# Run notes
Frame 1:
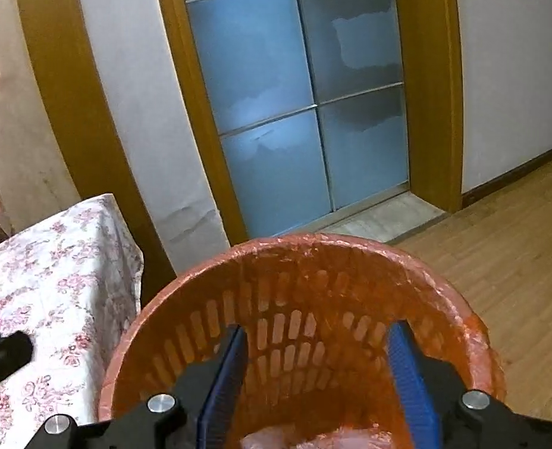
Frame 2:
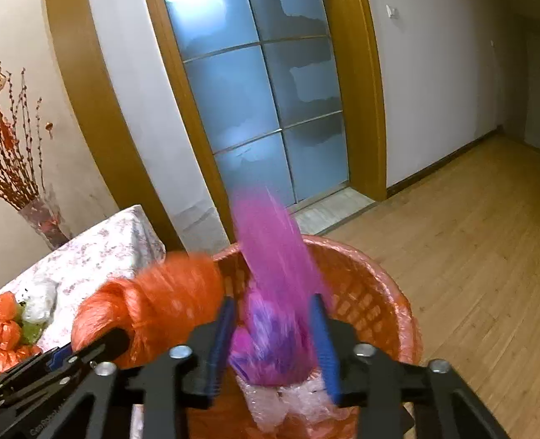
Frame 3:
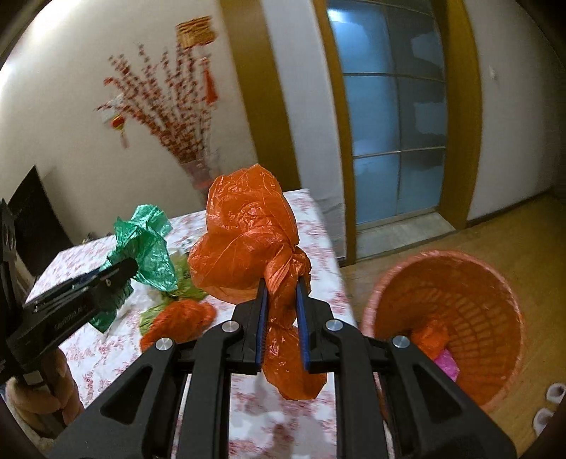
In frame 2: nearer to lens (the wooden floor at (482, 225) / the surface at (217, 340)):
surface at (217, 340)
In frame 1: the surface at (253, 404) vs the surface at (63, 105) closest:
surface at (253, 404)
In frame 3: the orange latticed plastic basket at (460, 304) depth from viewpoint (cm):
30
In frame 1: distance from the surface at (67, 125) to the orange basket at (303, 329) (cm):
80
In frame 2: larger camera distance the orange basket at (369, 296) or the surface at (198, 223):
surface at (198, 223)
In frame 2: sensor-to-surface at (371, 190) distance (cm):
159
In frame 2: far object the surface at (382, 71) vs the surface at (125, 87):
surface at (382, 71)
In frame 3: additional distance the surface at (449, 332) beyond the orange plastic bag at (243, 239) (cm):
20
